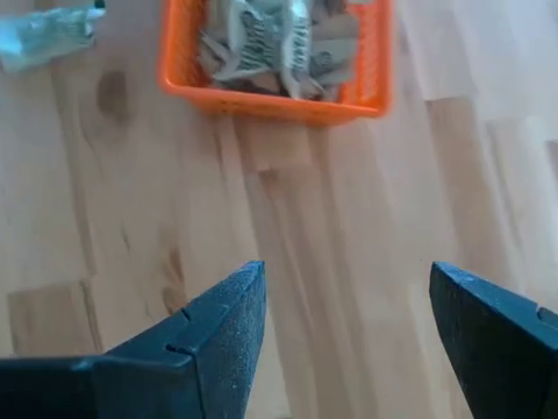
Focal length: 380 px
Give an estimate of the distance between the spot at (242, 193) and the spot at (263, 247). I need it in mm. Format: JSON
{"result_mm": 35}
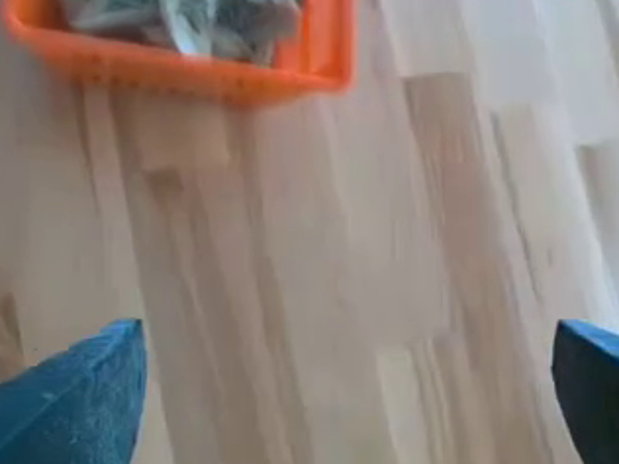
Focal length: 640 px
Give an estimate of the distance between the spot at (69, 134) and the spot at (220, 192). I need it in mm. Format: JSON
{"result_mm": 62}
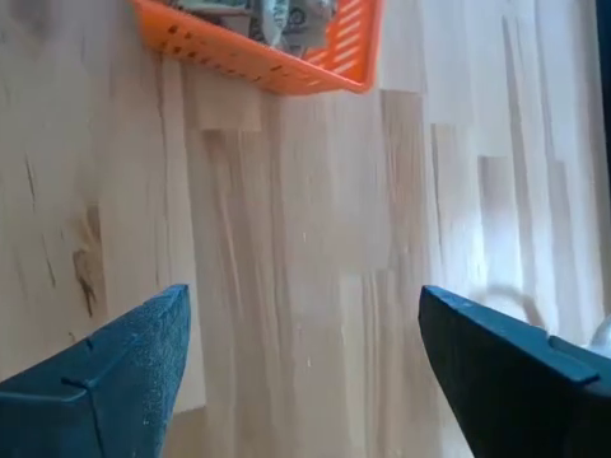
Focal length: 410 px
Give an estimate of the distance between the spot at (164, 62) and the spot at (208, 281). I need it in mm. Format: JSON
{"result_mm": 114}
